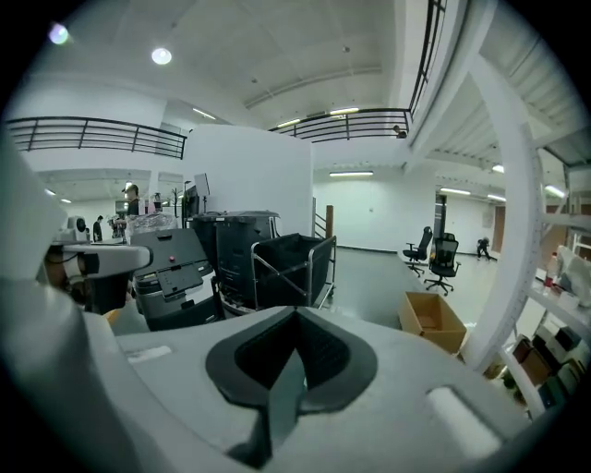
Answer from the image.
* **the spot at pixel (399, 297) to the spot at pixel (365, 139) straight line (centimetres):** 319
* **farther item, the spot at pixel (284, 223) vs the spot at pixel (214, 187):** spot at pixel (214, 187)
* **far object the spot at pixel (338, 285) vs the spot at pixel (252, 241):** spot at pixel (338, 285)
